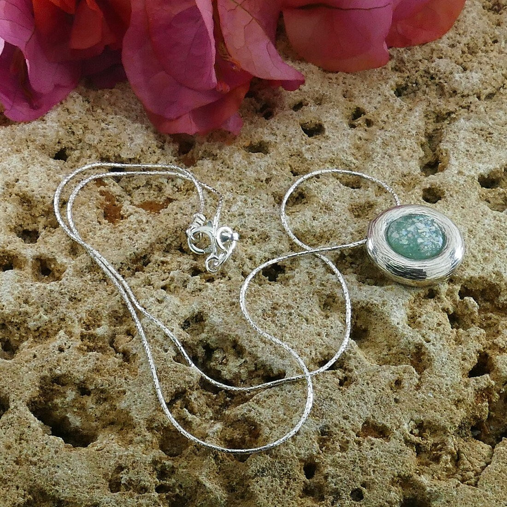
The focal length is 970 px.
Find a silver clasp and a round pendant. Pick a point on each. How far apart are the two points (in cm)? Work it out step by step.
Silver clasp: pixel (216, 241), depth ≈ 21.4 cm
Round pendant: pixel (415, 244), depth ≈ 21.7 cm
Difference in the image plane ≈ 4.4 cm
Depth difference = 21.7 - 21.4 = 0.3 cm
Total distance = √(difference in the image plane² + depth difference²) = √(4.4² + 0.3²) = 4.4 cm
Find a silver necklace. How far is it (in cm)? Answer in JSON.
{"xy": [215, 262], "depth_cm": 21.5}
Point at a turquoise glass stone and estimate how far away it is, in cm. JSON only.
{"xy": [415, 237], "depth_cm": 21.6}
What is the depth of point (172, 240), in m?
0.219
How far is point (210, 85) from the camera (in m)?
0.214
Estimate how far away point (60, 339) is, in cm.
20.3
